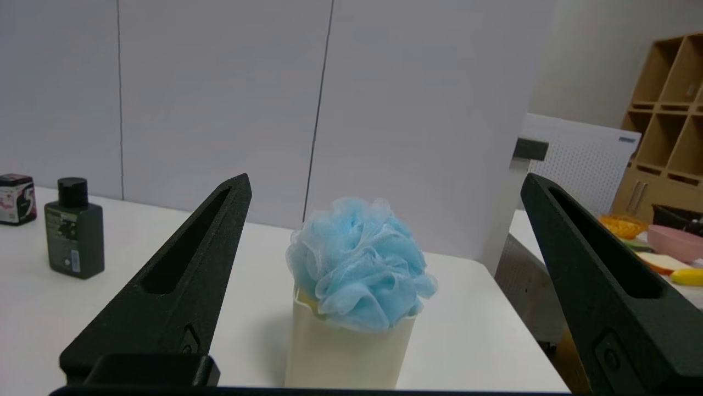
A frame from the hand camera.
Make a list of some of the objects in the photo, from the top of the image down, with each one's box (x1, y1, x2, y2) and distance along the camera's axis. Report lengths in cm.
- wooden shelf: [633, 37, 683, 103]; 256.4 cm
- wooden shelf: [636, 113, 687, 167]; 249.8 cm
- white pegboard: [521, 114, 640, 213]; 143.4 cm
- small black box: [0, 174, 37, 226]; 59.7 cm
- black bottle: [44, 178, 104, 279]; 47.2 cm
- black basket: [652, 204, 703, 237]; 118.5 cm
- orange bowl: [599, 215, 647, 240]; 118.0 cm
- pink bowl: [647, 225, 703, 263]; 101.1 cm
- white plastic container: [285, 292, 415, 389]; 33.2 cm

